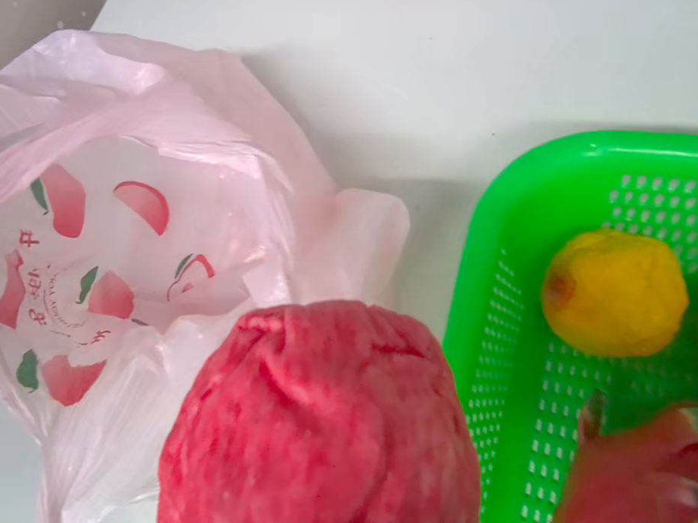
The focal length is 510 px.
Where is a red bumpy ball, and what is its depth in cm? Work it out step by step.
Location: (317, 446)
Edges: (160, 488), (478, 508)
Apparent size = sqrt((478 - 160)**2 + (508 - 488)**2) = 319 px
Real size ~ 5.6 cm
Distance = focal length * real size / apparent size = 510 * 5.6 / 319 = 9.0 cm
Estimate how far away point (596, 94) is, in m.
0.396
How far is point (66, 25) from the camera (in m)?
0.694
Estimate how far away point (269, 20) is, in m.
0.551
